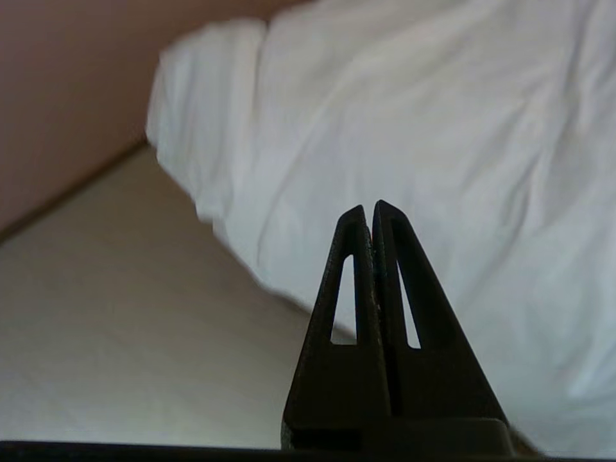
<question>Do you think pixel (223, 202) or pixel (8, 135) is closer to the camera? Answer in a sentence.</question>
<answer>I'd say pixel (223, 202).</answer>
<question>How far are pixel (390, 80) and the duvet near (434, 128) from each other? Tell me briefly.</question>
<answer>12.7 centimeters or so.</answer>
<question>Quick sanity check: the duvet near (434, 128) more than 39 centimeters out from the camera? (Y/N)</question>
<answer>Y</answer>
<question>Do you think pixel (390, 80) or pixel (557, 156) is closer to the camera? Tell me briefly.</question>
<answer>Going with pixel (557, 156).</answer>
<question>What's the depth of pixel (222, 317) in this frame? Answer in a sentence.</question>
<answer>Pixel (222, 317) sits about 115.9 centimeters away.</answer>
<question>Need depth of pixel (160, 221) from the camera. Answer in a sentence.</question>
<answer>It's 139.1 centimeters away.</answer>
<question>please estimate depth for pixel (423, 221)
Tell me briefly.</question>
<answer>About 54.0 centimeters from the camera.</answer>
